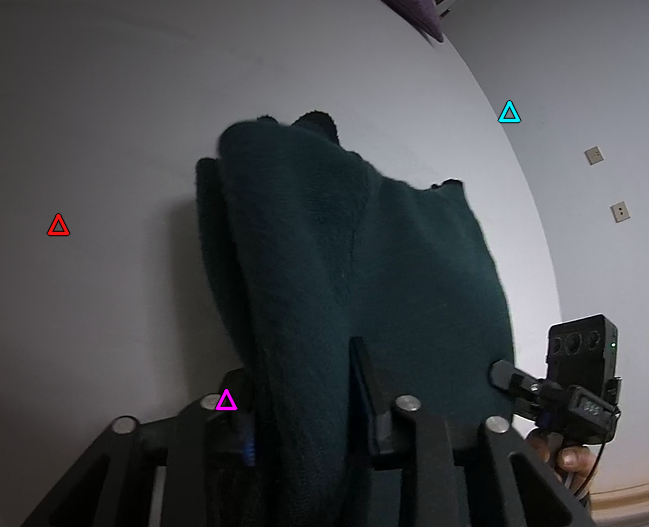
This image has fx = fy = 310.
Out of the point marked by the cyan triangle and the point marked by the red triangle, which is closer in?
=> the point marked by the red triangle
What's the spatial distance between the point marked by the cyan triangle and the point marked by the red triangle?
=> approximately 2032 mm
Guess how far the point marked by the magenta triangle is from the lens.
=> approximately 82 mm
